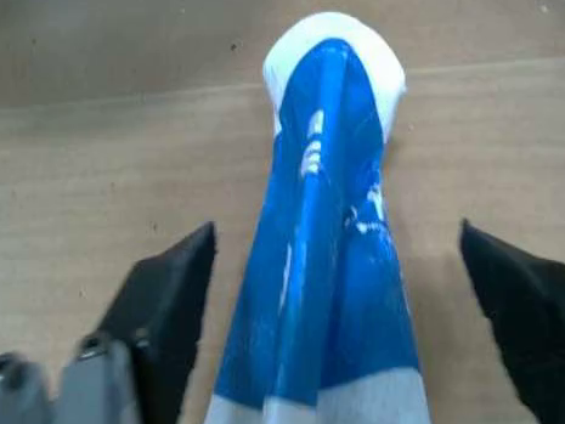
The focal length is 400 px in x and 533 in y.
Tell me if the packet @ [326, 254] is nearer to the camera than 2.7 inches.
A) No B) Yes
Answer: A
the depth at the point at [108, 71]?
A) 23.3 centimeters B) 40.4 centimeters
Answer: A
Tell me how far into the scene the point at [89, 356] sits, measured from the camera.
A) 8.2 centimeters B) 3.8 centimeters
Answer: A
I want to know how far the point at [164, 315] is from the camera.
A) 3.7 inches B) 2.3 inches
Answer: A
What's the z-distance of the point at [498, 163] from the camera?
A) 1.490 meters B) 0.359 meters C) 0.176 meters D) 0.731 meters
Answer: C
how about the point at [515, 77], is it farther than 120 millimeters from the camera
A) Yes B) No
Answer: A
